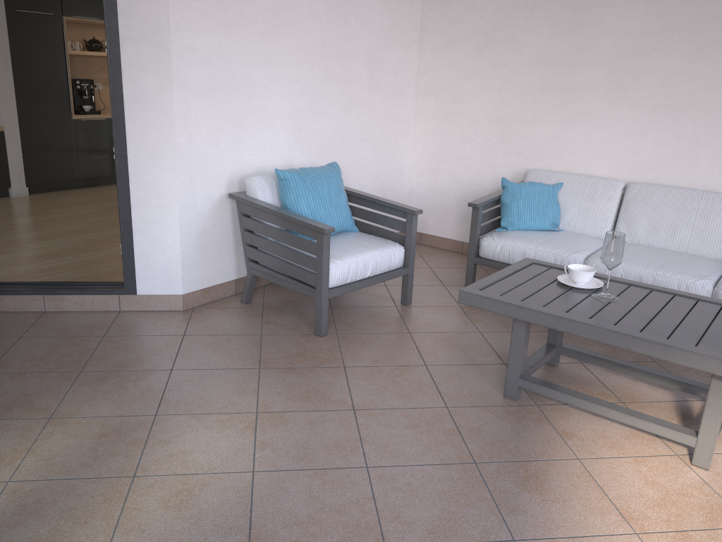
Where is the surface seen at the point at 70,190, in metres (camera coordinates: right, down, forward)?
(-3.39, -0.94, 7.31)

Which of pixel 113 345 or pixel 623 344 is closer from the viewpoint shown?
pixel 623 344

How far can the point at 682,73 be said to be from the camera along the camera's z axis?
3802 mm

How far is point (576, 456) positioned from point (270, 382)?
131 cm

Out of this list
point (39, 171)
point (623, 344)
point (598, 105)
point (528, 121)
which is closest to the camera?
point (623, 344)

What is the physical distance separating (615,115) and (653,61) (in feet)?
1.26

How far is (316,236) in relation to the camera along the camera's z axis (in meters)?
3.18

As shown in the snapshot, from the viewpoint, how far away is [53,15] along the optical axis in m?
6.72

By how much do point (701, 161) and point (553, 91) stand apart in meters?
1.06

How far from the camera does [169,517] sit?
194 centimetres

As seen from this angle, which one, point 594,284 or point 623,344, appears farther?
point 594,284

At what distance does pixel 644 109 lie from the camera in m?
3.98

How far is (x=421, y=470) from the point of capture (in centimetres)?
223

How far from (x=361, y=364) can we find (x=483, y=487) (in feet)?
3.31

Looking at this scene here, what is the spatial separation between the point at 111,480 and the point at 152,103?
194cm

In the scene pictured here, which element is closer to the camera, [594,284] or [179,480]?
[179,480]

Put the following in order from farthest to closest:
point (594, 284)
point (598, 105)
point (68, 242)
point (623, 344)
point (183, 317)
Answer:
point (68, 242) > point (598, 105) > point (183, 317) > point (594, 284) > point (623, 344)

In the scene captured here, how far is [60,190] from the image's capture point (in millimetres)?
7239

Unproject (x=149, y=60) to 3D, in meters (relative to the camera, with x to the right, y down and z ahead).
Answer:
(-1.07, -1.06, 3.16)

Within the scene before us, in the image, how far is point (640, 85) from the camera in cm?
396

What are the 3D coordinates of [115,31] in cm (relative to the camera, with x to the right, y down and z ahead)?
(-122, -119, 310)

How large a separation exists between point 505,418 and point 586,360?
0.64 m

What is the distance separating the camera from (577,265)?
2.89 m
